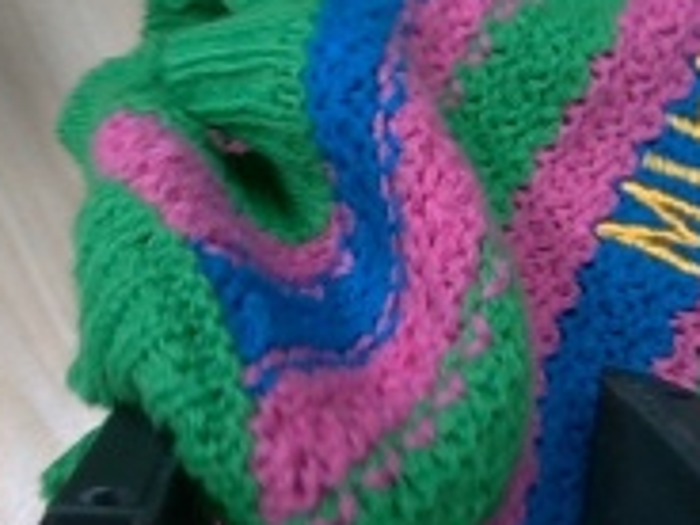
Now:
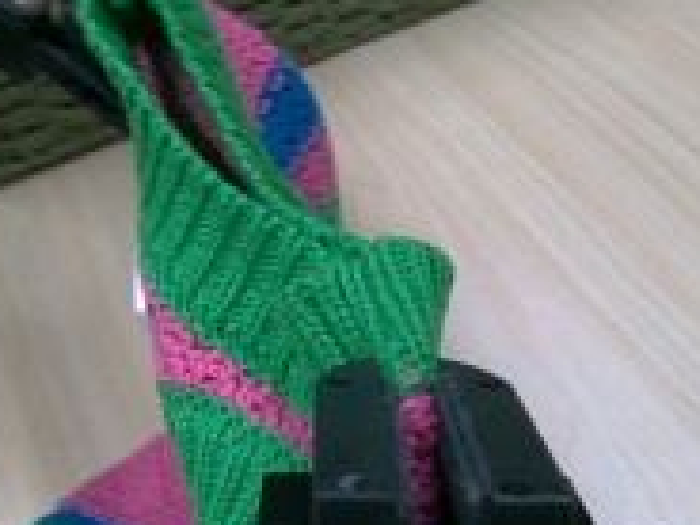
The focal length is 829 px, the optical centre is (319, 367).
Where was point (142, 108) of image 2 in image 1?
moved
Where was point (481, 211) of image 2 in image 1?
out of view
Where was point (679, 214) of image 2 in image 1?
out of view
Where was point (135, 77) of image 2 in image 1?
moved
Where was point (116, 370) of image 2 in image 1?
hidden
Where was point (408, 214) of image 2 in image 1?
out of view
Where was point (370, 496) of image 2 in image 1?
on the gripper
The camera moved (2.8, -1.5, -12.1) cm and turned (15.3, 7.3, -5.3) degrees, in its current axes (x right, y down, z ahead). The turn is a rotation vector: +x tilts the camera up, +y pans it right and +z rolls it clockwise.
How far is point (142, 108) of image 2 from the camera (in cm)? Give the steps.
In image 1: it moved, so can't triangulate
Depth by eye ≈ 13.0 cm
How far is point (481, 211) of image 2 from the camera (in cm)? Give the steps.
In image 1: out of view, so can't triangulate
Depth by eye ≈ 31.8 cm
